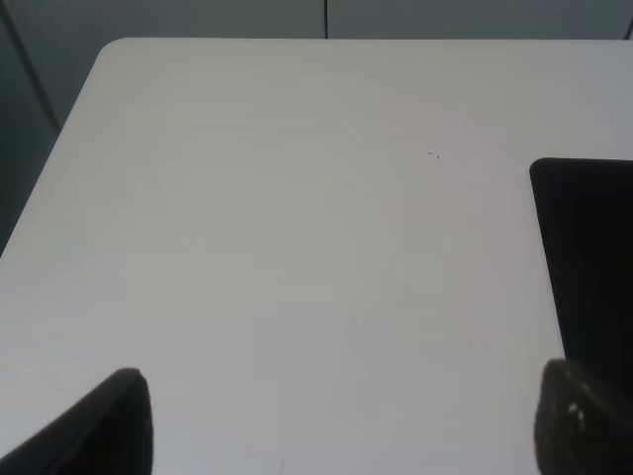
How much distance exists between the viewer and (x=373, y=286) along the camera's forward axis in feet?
1.394

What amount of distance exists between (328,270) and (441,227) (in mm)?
96

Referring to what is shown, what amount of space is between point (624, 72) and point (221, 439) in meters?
0.506

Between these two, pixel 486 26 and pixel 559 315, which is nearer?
pixel 559 315

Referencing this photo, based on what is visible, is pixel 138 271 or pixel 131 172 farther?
pixel 131 172

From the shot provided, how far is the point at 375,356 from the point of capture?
0.389 metres

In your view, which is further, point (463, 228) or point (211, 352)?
point (463, 228)

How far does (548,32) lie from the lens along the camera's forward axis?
3.051ft

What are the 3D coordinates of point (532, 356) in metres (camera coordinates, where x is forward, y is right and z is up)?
(0.388, 0.139, -0.079)

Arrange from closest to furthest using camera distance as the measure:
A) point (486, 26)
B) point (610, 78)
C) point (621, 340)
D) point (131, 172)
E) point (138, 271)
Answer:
1. point (621, 340)
2. point (138, 271)
3. point (131, 172)
4. point (610, 78)
5. point (486, 26)

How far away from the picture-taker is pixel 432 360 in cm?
38.7

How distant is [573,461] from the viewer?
0.101m

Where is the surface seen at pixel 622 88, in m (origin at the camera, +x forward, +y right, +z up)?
(0.572, 0.289, 0.137)

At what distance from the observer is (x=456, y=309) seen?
412 millimetres

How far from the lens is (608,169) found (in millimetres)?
491

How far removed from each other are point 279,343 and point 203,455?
0.083 meters

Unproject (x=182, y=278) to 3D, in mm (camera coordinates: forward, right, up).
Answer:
(431, -95, -32)

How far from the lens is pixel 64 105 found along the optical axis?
43.21 inches

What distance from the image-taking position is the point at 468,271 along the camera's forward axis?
43.3 centimetres

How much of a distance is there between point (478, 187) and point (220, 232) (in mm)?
210

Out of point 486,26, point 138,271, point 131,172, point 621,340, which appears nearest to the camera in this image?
point 621,340

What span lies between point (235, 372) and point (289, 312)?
5.5cm

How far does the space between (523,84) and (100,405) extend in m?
0.561
